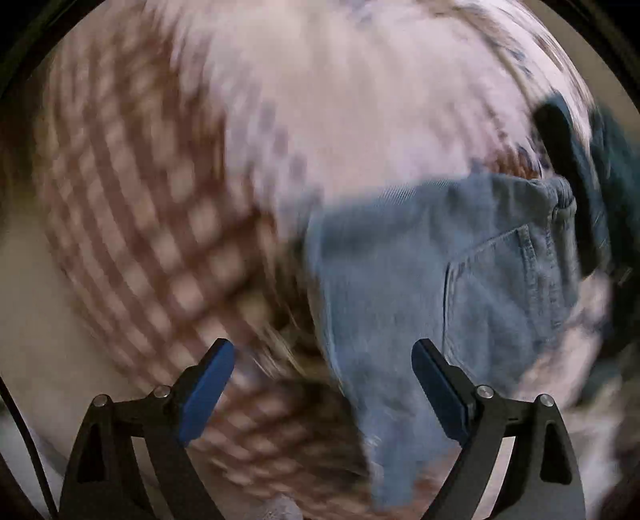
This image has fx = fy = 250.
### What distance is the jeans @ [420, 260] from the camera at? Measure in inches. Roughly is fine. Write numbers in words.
Seven inches.

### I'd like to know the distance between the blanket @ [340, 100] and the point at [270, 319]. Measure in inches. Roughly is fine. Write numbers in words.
Six inches.

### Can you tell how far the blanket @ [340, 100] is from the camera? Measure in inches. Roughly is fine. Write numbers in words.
Six inches.

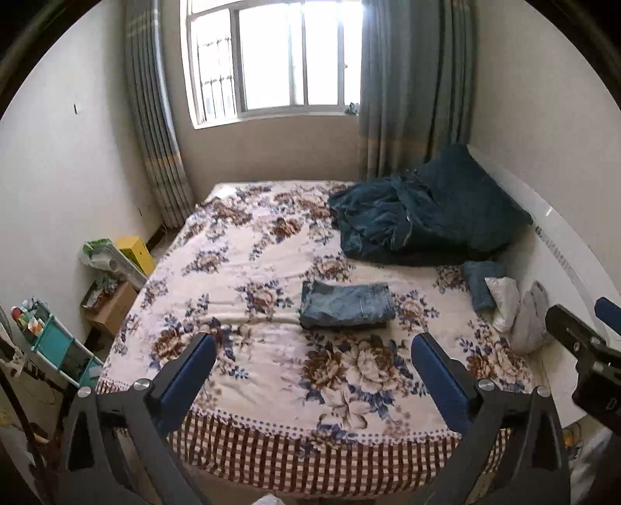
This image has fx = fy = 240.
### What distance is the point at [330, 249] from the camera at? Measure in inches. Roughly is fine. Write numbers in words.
Forty-three inches.

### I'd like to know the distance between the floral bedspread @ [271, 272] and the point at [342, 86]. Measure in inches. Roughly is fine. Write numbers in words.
Fifty-nine inches.

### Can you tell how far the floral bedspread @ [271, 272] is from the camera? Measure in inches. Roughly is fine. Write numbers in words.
Forty inches.

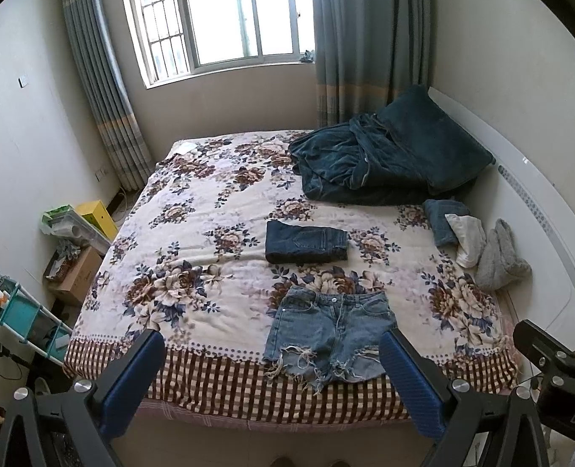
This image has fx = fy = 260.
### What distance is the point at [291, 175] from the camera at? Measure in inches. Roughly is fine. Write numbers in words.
Fifty-three inches.

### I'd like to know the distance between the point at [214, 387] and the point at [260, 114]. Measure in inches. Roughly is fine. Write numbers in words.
Seventy-three inches.

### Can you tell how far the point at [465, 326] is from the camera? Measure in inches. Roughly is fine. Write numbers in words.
Twenty-nine inches.

